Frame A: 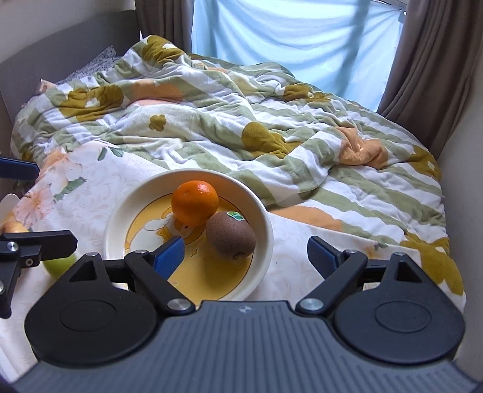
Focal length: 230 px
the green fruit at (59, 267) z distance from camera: 0.177 m
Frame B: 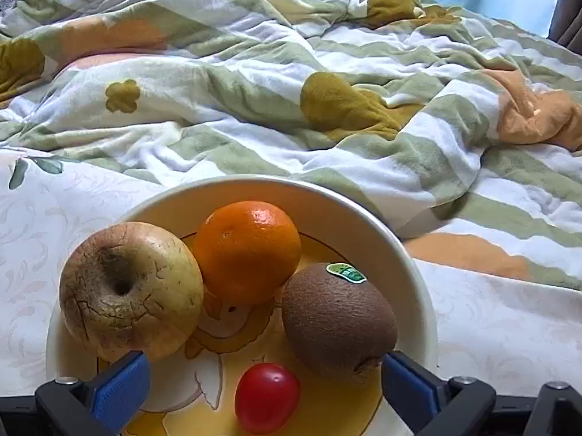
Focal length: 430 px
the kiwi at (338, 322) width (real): 0.052 m
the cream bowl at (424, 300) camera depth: 0.199 m
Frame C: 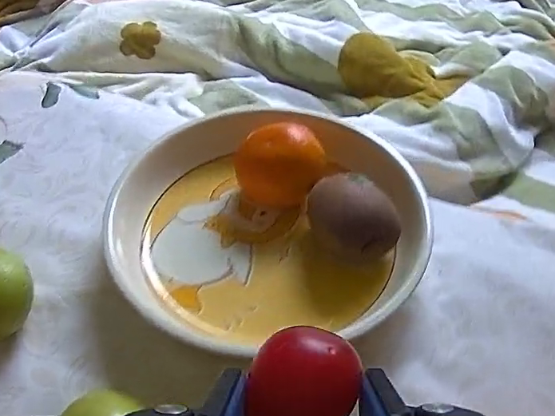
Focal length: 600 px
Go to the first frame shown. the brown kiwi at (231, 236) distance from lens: 0.227 m
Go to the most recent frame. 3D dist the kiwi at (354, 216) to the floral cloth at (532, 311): 0.126 m
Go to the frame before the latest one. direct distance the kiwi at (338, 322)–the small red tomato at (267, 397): 0.046 m
